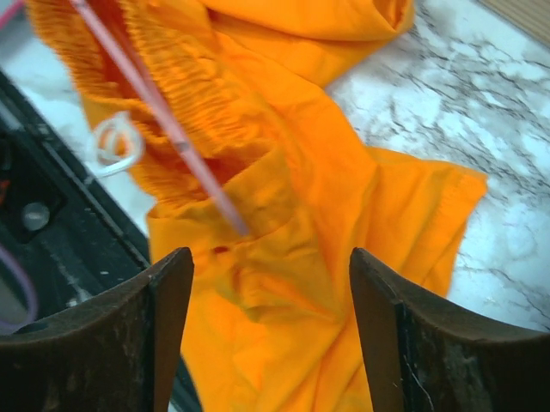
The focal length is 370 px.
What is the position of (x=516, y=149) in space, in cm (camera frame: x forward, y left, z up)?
(28.9, -19.3, 4.5)

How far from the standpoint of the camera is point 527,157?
0.287 m

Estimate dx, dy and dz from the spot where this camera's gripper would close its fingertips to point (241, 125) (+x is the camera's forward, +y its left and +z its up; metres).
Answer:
(0.093, 0.021, 0.072)

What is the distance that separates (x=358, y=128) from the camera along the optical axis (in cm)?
32.3

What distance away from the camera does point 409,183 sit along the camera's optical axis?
0.276m

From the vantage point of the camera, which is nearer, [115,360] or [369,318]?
[115,360]

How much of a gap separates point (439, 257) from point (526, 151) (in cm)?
11.0

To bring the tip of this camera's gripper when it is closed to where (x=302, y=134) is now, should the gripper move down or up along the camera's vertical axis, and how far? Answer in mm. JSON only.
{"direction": "up", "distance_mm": 77}

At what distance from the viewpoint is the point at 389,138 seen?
1.035 ft

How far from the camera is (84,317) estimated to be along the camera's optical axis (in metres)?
0.082

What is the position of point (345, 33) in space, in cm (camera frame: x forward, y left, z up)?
(28.4, -5.4, 13.2)

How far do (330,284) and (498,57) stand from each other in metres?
0.233

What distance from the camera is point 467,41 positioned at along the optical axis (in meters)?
0.307

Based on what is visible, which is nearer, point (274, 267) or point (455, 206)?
point (274, 267)

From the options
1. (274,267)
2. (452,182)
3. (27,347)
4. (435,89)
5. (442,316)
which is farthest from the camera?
(435,89)

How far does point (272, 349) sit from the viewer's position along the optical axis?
29.5cm

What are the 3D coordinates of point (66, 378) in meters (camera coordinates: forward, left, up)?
(0.064, 0.035, -0.029)

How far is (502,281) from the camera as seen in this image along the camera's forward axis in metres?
0.283

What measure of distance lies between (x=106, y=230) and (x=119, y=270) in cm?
4.3

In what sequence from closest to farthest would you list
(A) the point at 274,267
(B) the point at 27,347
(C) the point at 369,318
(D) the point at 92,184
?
(B) the point at 27,347, (C) the point at 369,318, (A) the point at 274,267, (D) the point at 92,184

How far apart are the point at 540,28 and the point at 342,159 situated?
185mm

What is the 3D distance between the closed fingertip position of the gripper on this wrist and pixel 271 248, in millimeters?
82

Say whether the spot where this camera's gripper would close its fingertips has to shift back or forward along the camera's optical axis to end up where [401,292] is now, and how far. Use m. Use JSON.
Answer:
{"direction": "back", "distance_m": 0.055}

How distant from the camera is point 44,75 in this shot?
416 mm

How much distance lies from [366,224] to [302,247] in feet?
0.205

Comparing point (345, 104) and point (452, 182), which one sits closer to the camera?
point (452, 182)

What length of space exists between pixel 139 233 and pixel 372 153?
23.3cm
